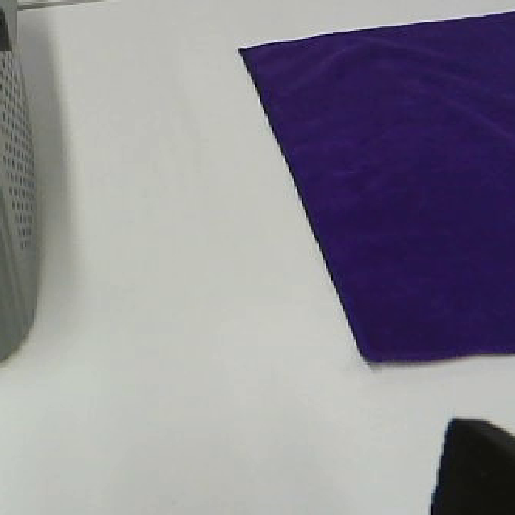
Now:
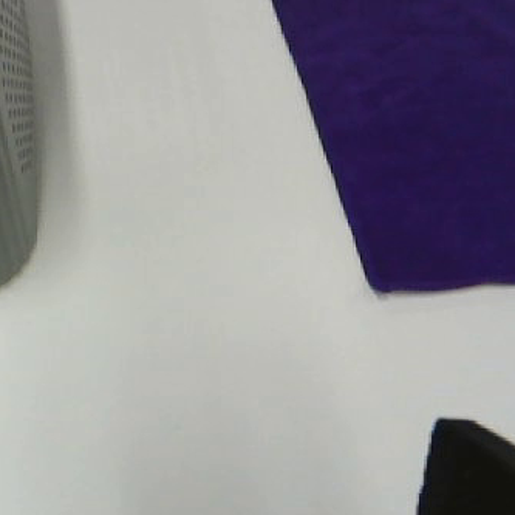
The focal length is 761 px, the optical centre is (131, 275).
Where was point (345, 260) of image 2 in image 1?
[338, 333]
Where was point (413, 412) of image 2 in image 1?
[413, 481]
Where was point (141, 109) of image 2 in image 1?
[137, 195]
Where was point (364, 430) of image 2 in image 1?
[364, 500]
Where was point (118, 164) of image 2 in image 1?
[115, 246]
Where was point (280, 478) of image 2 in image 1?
out of view
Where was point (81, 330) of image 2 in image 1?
[78, 403]
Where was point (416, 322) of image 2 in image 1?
[411, 392]
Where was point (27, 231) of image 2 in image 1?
[25, 306]
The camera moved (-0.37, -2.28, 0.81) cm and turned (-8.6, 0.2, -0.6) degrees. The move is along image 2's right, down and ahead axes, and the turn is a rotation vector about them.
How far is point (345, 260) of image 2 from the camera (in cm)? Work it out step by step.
Same point in image 1: (338, 333)
Lens distortion: small
With the camera's turn undone = (338, 333) rotated by (8.6, -0.2, 0.6) degrees = (335, 221)
Parallax in y = 221 - 260 = -39 px
Pixels from centre = 221 - 275 = -54 px
Depth = (focal length * move down - pixels from centre * move ahead) / parallax = (761 * (-2.28) - (-54) * 0.81) / (-39) = (-1735.08 - (-43.74)) / (-39) = -1691.34 / (-39) = 43.4 cm
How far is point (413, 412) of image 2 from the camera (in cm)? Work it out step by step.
Same point in image 1: (413, 481)
Lens distortion: small
With the camera's turn undone = (413, 481) rotated by (8.6, -0.2, 0.6) degrees = (400, 365)
Parallax in y = 365 - 412 = -47 px
Pixels from centre = 365 - 275 = 90 px
Depth = (focal length * move down - pixels from centre * move ahead) / parallax = (761 * (-2.28) - 90 * 0.81) / (-47) = (-1735.08 - 72.9) / (-47) = -1807.98 / (-47) = 38.5 cm
